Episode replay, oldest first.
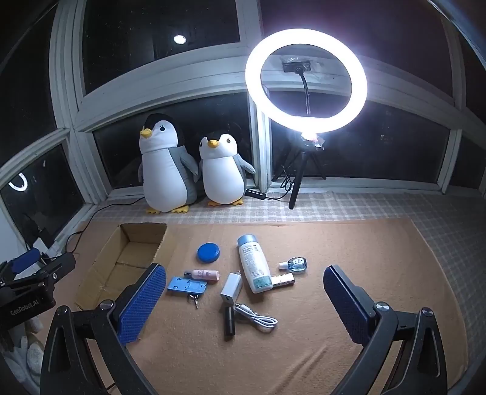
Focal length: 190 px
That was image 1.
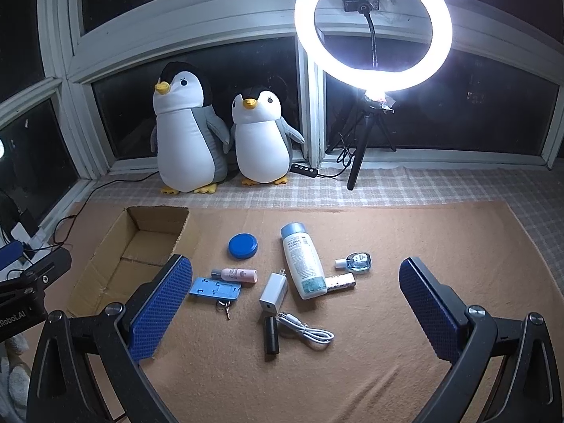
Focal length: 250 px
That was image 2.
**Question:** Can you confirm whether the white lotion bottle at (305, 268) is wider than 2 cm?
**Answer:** Yep

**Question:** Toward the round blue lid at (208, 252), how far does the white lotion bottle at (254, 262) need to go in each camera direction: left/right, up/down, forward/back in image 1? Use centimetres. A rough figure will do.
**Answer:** 10 to the left; 1 up; 5 forward

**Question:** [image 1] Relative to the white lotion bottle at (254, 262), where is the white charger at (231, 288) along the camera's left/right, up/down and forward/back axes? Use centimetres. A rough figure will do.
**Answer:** 4 to the left; 4 down; 4 back

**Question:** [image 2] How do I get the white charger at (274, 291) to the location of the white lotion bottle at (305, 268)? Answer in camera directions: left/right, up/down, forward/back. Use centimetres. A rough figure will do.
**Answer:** 4 to the right; 2 up; 3 forward

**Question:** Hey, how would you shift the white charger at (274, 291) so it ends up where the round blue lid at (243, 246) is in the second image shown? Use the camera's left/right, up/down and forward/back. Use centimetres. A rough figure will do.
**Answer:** 6 to the left; 4 up; 9 forward

